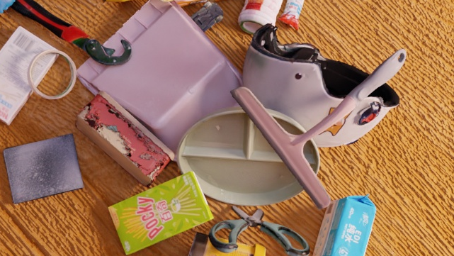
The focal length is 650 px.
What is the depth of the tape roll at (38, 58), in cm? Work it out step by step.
Edge pixels: (52, 48), (52, 100)
Actual size ≈ 8.9 cm
Size in pixels = 100 - 48 = 52 px
Depth = focal length × actual size / size in pixels = 650 × 8.9 / 52 = 111.2 cm
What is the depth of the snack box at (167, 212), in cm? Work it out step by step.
Edge pixels: (116, 231), (203, 194)
Actual size ≈ 15.5 cm
Size in pixels = √((203 - 116)² + (231 - 194)²) = 95 px
Depth = focal length × actual size / size in pixels = 650 × 15.5 / 95 = 106.1 cm
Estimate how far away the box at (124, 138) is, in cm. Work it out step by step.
Edge pixels: (86, 104), (162, 170)
Actual size ≈ 16.8 cm
Size in pixels = √((162 - 86)² + (170 - 104)²) = 101 px
Depth = focal length × actual size / size in pixels = 650 × 16.8 / 101 = 108.1 cm
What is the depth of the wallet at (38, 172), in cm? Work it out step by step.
Edge pixels: (7, 177), (78, 161)
Actual size ≈ 12.2 cm
Size in pixels = √((78 - 7)² + (177 - 161)²) = 73 px
Depth = focal length × actual size / size in pixels = 650 × 12.2 / 73 = 108.6 cm
